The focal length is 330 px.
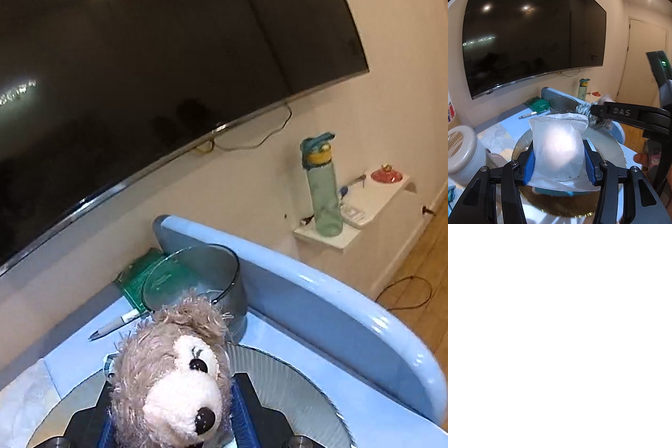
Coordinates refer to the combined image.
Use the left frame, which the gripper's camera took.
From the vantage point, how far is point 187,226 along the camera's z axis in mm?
435

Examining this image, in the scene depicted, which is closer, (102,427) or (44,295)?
(102,427)

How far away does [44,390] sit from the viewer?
34.0cm

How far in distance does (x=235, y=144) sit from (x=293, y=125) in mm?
171

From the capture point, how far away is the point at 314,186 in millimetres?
698

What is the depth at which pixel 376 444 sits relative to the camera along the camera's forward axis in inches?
8.14

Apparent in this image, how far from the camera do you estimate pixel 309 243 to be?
0.81 meters

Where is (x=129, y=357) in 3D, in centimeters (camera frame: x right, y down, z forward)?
(-3.0, 4.2, 9.5)

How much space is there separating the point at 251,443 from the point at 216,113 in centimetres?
45.9

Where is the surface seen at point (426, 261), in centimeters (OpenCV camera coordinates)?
(94.7, 11.6, 131.3)

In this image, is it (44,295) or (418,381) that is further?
(44,295)

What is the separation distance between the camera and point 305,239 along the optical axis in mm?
758

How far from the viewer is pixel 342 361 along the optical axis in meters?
0.28

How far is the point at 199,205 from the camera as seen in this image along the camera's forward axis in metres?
0.58

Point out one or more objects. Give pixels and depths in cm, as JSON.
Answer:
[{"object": "grey cup", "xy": [204, 279], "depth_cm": 41.6}, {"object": "grey-and-cream plush toy", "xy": [171, 400], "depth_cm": 8.2}]

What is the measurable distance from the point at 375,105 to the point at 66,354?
3.374 ft

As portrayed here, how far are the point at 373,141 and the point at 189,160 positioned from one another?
67.0cm

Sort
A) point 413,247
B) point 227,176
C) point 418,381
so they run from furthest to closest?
point 413,247
point 227,176
point 418,381
